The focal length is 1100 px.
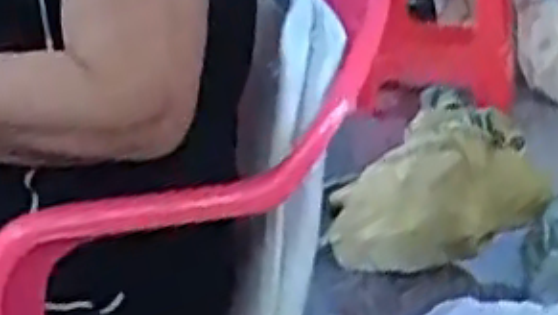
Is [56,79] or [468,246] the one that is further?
[468,246]

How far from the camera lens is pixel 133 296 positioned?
0.804 metres

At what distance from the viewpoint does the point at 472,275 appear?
181.0 centimetres

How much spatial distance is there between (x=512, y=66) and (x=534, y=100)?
10.3 centimetres

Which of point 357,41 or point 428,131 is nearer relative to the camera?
point 357,41

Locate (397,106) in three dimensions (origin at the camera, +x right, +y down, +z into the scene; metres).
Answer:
(0.257, -0.110, 2.361)

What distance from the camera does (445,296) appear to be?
1731mm

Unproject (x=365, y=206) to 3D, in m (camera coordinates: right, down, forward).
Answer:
(0.124, 0.070, 1.570)

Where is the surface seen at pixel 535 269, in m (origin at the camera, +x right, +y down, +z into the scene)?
(0.376, 0.164, 1.584)

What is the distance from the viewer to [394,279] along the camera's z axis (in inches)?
70.90

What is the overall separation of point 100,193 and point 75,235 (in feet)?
0.169

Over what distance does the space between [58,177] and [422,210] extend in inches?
38.27

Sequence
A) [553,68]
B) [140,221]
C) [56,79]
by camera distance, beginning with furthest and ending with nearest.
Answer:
[553,68] → [140,221] → [56,79]

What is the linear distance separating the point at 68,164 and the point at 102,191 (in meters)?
0.042

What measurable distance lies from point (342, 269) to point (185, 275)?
3.011 ft

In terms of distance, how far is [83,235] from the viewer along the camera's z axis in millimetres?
754

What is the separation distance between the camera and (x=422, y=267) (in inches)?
72.06

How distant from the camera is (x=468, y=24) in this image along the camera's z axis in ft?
8.176

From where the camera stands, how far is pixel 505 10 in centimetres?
249.8

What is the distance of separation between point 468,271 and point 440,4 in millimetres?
969

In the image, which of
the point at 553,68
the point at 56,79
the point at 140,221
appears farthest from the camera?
the point at 553,68

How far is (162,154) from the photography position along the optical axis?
0.775m

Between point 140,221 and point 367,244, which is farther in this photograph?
point 367,244
